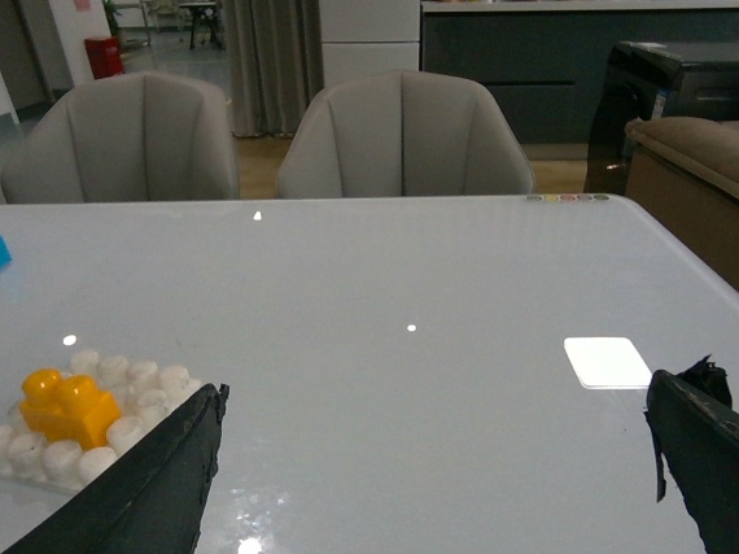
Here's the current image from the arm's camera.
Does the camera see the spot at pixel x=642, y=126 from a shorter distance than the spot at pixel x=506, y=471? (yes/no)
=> No.
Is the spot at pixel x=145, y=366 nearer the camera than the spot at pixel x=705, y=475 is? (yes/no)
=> No.
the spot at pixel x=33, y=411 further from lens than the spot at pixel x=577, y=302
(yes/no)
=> No.
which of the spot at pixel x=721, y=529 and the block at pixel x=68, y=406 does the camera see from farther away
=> block at pixel x=68, y=406
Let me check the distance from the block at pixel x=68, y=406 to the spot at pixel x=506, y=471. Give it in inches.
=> 13.0
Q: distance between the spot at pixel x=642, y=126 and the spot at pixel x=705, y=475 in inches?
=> 64.3
